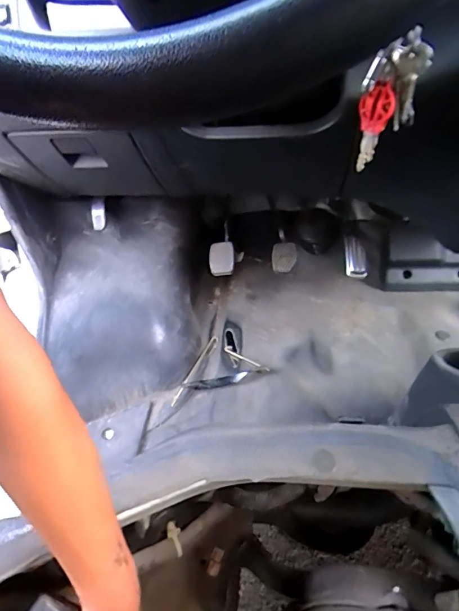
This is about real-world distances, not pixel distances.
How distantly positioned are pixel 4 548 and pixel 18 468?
0.133m

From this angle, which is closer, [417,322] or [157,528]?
[157,528]

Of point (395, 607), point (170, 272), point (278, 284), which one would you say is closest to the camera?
point (395, 607)

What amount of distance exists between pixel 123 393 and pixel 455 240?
58.3 centimetres

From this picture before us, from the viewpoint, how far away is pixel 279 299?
918 mm

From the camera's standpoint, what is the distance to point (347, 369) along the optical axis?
73.8 centimetres

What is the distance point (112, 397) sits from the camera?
0.722 m

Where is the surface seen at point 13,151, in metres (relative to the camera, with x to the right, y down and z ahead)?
(-0.275, -0.196, 0.513)

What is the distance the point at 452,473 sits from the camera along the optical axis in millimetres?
382

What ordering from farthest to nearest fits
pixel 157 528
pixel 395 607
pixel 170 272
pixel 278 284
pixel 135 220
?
pixel 278 284 > pixel 170 272 > pixel 135 220 > pixel 157 528 > pixel 395 607

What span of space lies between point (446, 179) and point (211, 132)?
0.266m

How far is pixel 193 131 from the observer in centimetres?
44.4

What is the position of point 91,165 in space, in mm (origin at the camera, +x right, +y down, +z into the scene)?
(-180, -183, 527)

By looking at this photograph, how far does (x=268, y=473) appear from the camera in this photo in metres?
0.393

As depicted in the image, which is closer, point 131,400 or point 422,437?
point 422,437

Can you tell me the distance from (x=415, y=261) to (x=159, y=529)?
2.309 ft

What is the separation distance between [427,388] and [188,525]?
34.8 cm

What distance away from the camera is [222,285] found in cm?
98.5

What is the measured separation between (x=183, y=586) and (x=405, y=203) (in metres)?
0.576

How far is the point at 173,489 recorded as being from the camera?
39.5 cm

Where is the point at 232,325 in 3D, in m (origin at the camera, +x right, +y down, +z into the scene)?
(0.007, 0.044, 0.865)

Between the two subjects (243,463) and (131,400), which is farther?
(131,400)

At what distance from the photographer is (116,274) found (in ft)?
2.436
